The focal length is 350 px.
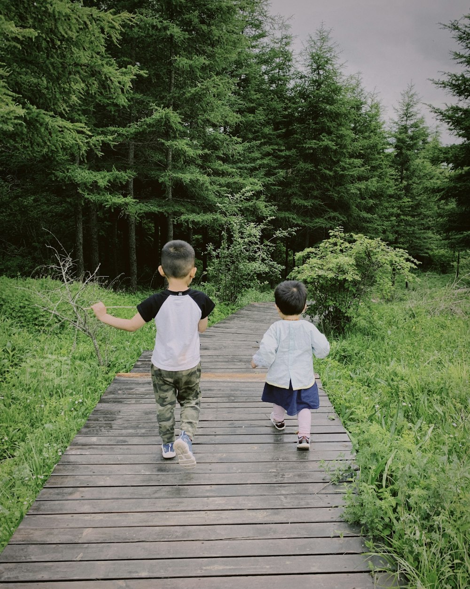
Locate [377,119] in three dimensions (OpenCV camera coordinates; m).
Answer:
(8.52, -10.47, 20.95)

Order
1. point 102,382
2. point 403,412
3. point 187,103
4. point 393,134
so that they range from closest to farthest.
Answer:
point 403,412, point 102,382, point 187,103, point 393,134

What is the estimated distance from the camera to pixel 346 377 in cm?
481

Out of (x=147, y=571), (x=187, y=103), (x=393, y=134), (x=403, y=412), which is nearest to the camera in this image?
(x=147, y=571)

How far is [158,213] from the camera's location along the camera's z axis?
44.8 ft

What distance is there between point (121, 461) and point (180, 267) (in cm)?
166

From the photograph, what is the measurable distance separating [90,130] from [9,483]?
11702 mm

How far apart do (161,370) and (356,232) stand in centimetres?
1910

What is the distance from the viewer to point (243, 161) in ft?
54.9

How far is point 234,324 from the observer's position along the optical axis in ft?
26.7

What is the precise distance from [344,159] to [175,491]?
737 inches

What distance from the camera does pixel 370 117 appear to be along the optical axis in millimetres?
20344

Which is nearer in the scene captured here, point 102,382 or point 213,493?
point 213,493

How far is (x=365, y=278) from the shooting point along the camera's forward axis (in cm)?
664

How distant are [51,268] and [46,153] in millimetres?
6812

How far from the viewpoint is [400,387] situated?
4.50 metres

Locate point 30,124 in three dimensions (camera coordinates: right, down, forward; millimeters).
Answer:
(-3820, -3175, 6551)

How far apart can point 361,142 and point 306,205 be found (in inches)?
202

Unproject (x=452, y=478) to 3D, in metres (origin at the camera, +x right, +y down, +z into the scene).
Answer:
(1.33, 1.13, 2.15)

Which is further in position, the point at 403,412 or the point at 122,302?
the point at 122,302

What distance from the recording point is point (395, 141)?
68.6ft

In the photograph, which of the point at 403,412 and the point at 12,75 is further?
the point at 12,75

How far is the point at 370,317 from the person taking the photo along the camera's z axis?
719cm
